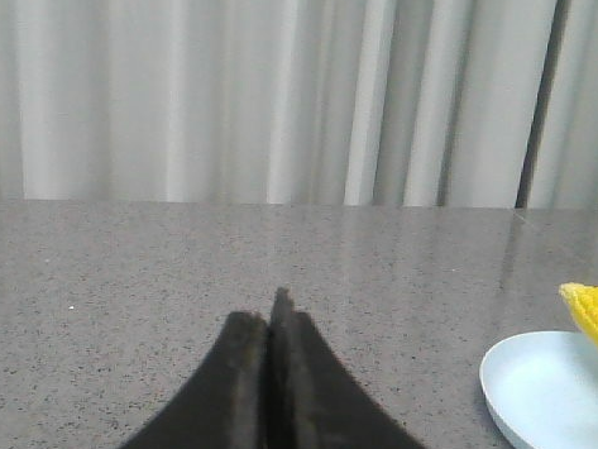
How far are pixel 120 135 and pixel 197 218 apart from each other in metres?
0.147

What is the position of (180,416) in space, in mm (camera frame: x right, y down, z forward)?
(-16, 25, 81)

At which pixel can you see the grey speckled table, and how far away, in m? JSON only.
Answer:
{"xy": [56, 319], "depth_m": 0.507}

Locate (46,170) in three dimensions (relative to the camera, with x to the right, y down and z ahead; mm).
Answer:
(-312, -67, 753)

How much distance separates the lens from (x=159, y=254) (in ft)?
2.106

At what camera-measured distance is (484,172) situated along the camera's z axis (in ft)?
2.855

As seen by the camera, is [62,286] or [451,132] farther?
[451,132]

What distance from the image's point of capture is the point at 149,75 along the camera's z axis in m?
0.743

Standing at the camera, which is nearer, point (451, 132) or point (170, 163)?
point (170, 163)

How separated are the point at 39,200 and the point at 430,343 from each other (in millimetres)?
515

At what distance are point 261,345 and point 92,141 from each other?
71.4 cm

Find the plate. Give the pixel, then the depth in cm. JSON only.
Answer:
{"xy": [575, 433], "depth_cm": 42.1}

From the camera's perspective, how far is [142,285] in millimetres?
573

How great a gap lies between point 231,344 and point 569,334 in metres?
0.462

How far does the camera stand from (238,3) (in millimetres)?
740

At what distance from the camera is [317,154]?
828 millimetres

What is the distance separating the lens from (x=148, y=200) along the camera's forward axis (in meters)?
0.796

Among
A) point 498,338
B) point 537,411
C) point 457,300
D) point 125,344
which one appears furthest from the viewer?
point 457,300

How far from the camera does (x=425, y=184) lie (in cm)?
85.3
